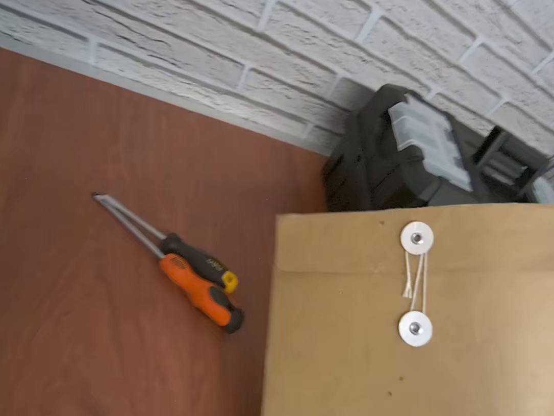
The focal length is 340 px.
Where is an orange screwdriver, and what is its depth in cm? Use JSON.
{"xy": [190, 267], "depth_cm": 36.5}
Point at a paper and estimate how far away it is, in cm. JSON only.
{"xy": [493, 382], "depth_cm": 22.4}
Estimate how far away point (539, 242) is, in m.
0.23
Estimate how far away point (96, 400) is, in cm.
28.6
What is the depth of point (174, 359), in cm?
33.1
